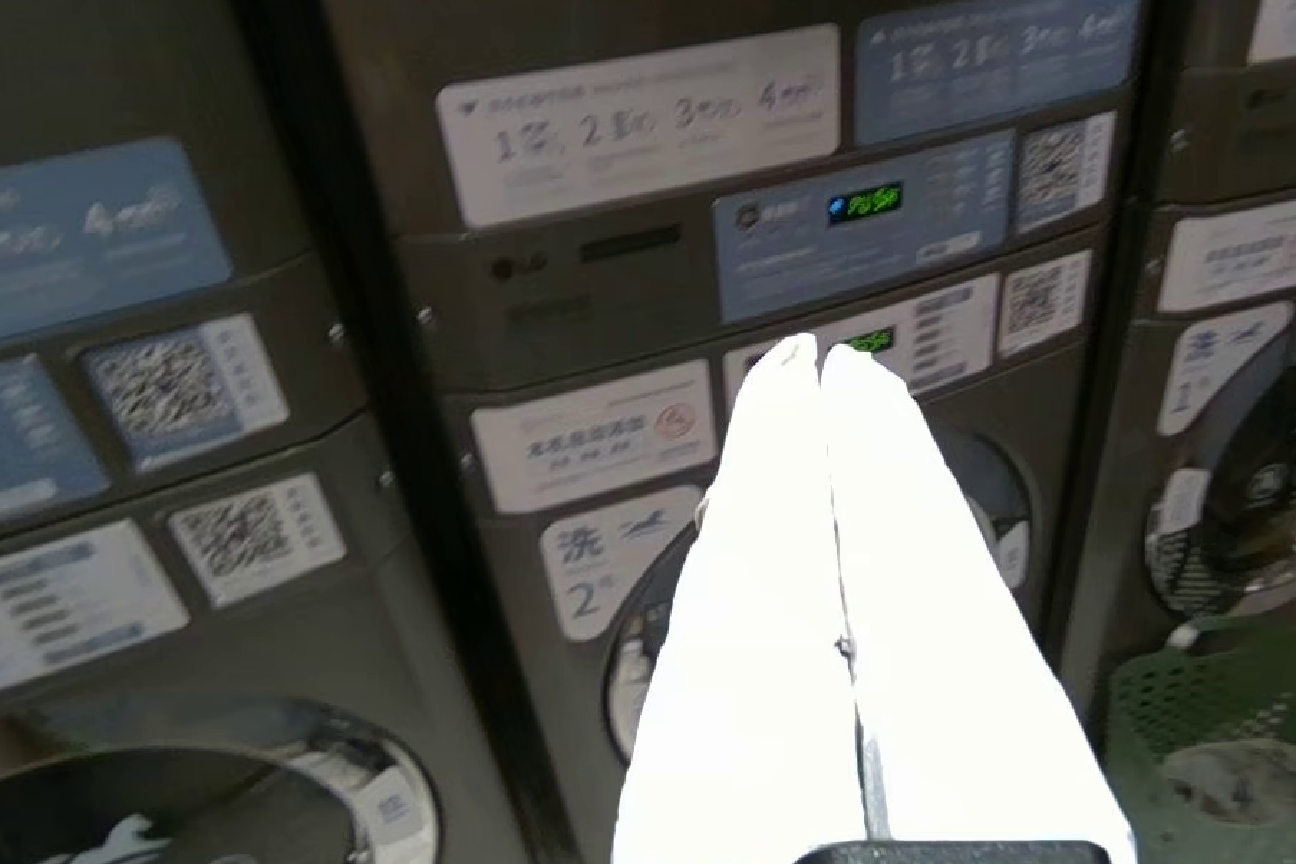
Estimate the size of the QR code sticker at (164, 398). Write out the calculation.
Physical span ≈ 6.7 cm
Opposite edges: (150, 341), (173, 433)
Span in pixels = √((173 - 150)² + (433 - 341)²) = 95 px
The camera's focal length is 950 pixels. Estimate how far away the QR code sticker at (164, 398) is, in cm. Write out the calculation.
Distance from the camera = focal length × physical span / span in pixels = 950 × 6.7 / 95 = 67.0 cm
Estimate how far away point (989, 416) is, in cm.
99.2
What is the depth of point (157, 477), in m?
0.66
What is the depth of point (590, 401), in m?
0.77
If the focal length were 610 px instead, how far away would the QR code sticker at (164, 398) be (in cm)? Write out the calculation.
Distance from the camera = focal length × physical span / span in pixels = 610 × 6.7 / 95 = 43.0 cm
